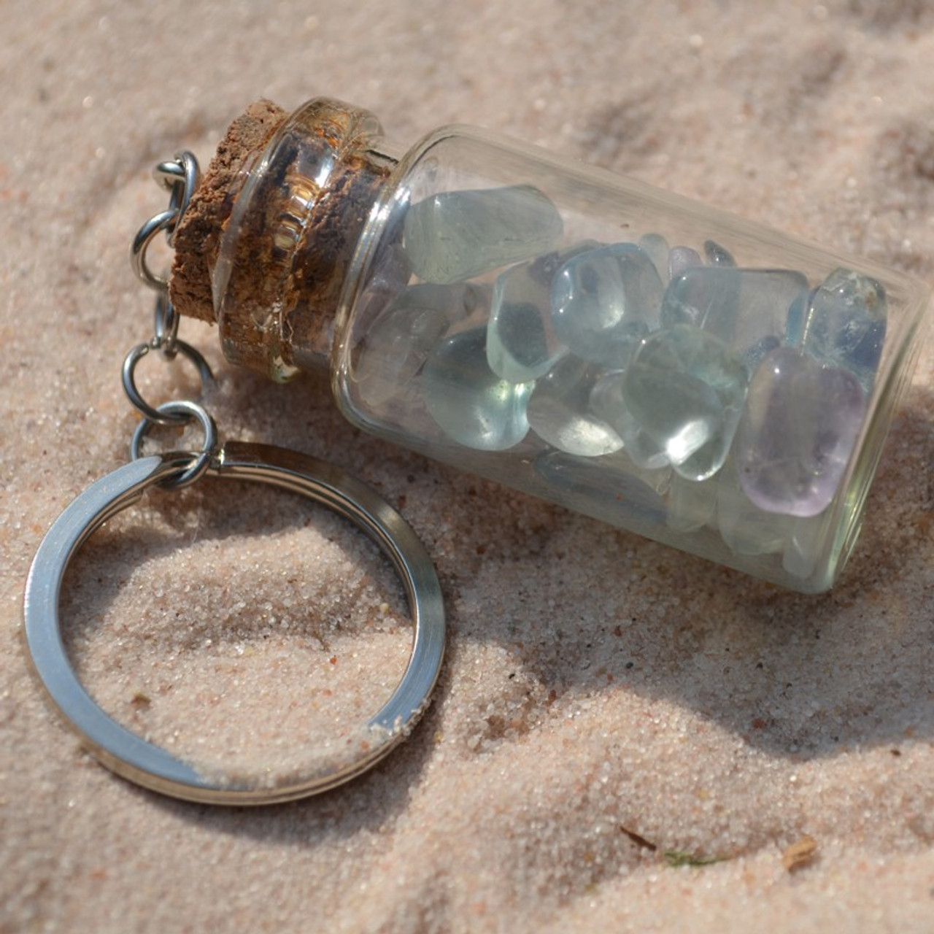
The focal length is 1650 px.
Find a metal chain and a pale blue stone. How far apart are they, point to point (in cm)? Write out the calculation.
Metal chain: pixel (167, 322), depth ≈ 12.1 cm
Pale blue stone: pixel (797, 433), depth ≈ 10.4 cm
Difference in the image plane ≈ 4.4 cm
Depth difference = 12.1 − 10.4 = 1.7 cm
Straight-line distance = √(difference in the image plane² + depth difference²) = √(4.4² + 1.7²) = 4.7 cm
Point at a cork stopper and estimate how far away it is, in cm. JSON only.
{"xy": [216, 209], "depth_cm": 11.1}
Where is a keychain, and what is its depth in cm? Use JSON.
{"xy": [182, 474], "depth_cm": 11.7}
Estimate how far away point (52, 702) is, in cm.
10.6
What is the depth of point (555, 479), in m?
0.115
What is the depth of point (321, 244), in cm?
10.9
